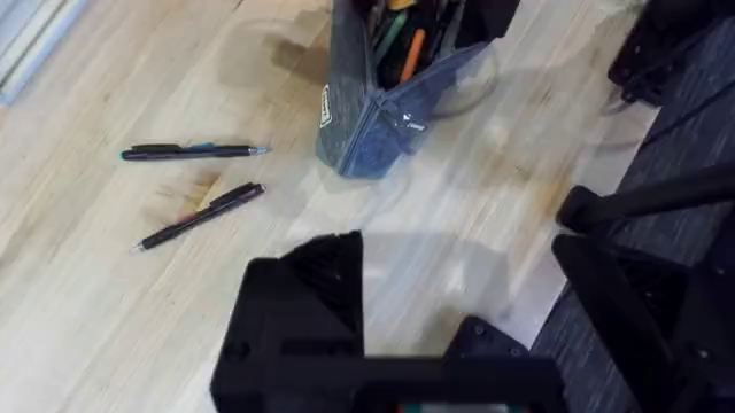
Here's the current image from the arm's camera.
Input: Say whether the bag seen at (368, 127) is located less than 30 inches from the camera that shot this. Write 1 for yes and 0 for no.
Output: 1
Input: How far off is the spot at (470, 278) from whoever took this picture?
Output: 17 inches
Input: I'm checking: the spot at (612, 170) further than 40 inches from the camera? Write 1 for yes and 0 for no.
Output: 0
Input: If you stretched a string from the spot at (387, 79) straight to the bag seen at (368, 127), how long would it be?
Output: 3 inches
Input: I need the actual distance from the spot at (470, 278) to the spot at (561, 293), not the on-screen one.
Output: 4 inches
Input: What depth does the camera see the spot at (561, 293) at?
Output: 17 inches
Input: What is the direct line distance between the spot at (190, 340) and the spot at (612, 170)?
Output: 18 inches
